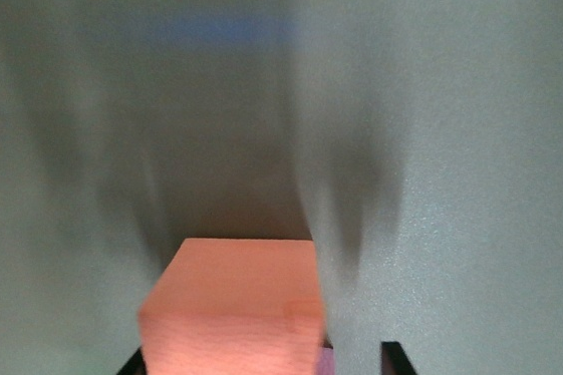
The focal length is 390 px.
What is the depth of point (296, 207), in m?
0.18
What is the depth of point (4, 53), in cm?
16.2
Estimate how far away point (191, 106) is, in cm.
16.5
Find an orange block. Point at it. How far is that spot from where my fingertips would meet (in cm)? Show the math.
Where the fingertips would meet: pixel (271, 350), depth ≈ 16.4 cm
Orange block: pixel (231, 318), depth ≈ 12.4 cm
Ahead = object depth - fingertip depth = 12.4 - 16.4 = -4.0 cm
Right of the fingertips ≈ -1.0 cm
Down from the fingertips ≈ -2.5 cm
Straight-line distance = √(ahead² + right² + down²) = √((-4.0)² + (-1.0)² + (-2.5)²) = 4.8 cm
